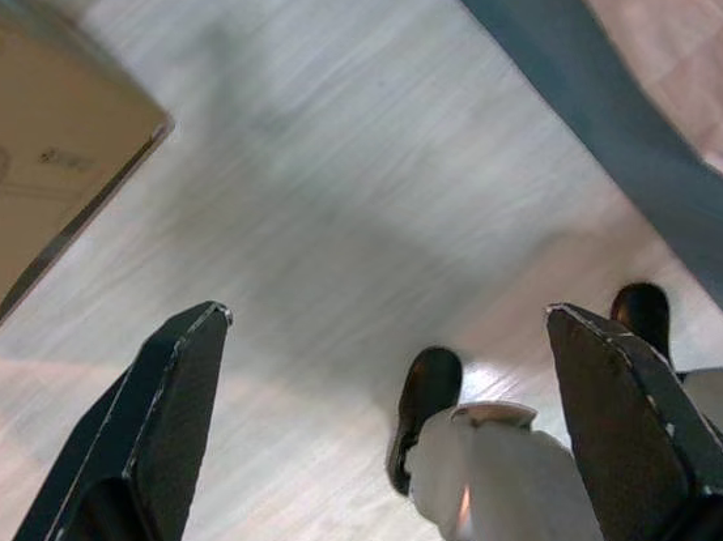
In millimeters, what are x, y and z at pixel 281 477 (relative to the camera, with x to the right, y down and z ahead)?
(-103, 268, 685)

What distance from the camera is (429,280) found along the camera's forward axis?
0.667 m

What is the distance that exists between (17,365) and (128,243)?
0.708ft

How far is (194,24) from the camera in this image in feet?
2.177

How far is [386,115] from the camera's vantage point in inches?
25.97

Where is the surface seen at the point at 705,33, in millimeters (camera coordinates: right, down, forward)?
(246, -170, 377)

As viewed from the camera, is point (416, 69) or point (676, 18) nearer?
point (676, 18)

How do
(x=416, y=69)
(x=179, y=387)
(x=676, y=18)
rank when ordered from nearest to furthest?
(x=179, y=387), (x=676, y=18), (x=416, y=69)

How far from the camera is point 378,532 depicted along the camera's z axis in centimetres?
68.0

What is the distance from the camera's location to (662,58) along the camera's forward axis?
42.6cm

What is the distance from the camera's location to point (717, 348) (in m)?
0.669

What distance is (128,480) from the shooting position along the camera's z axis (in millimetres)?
66

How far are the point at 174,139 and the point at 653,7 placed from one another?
1.754 feet

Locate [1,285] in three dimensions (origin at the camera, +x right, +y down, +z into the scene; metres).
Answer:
(-0.412, 0.017, 0.599)

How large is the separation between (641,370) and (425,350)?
0.594 m

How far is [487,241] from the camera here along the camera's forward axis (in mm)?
663

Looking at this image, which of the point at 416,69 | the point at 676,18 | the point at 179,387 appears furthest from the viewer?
the point at 416,69

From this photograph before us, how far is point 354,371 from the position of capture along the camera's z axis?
672 millimetres

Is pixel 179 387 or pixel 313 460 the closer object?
pixel 179 387

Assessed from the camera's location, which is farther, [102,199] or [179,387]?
[102,199]

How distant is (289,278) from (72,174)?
0.887 feet

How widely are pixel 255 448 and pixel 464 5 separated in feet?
2.033

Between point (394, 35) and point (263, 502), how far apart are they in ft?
2.011
